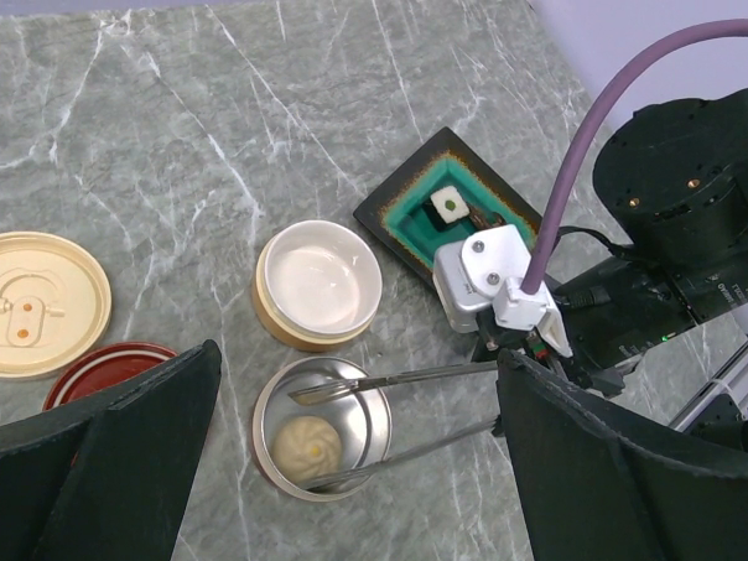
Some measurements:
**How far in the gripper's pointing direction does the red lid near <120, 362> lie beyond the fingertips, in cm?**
12 cm

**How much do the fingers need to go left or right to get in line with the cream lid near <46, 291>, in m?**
left: 0.26 m

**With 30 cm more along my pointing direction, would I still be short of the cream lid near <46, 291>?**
no

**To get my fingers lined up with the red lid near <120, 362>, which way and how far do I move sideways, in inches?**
left: 8 in

